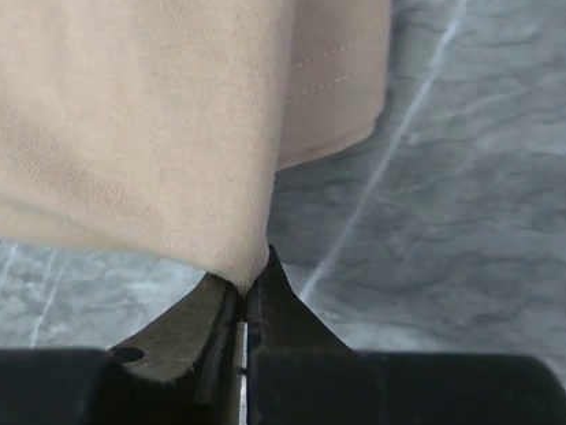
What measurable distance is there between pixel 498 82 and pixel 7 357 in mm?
128

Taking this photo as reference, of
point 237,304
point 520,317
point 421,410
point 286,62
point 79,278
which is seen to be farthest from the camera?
point 79,278

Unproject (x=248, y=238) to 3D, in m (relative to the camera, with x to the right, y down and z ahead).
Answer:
(-0.009, 0.006, 0.132)

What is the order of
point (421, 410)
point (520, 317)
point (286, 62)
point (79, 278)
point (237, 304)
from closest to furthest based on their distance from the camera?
point (421, 410)
point (237, 304)
point (286, 62)
point (520, 317)
point (79, 278)

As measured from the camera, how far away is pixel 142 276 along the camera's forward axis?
0.178 metres

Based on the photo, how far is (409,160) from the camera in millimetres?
144

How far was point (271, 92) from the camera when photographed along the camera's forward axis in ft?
0.420

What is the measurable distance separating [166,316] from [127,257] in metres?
0.087

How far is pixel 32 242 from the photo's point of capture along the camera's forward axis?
0.177 meters

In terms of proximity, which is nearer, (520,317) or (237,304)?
(237,304)

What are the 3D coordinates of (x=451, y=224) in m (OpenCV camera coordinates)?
(0.046, 0.003, 0.148)

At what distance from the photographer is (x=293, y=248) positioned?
16.1cm

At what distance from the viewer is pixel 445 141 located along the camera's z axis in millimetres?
140

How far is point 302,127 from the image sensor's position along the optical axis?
0.143 m

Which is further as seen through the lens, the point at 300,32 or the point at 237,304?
the point at 300,32

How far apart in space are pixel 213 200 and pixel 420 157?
0.182 feet

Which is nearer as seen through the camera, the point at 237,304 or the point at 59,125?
the point at 237,304

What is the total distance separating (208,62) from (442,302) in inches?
3.66

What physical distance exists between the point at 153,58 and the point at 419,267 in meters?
0.092

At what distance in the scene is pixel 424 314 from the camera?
159mm

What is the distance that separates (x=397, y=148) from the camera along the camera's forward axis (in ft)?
0.472

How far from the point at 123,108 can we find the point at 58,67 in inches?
0.98

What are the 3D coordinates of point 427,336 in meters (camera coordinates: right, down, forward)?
(0.042, 0.036, 0.161)
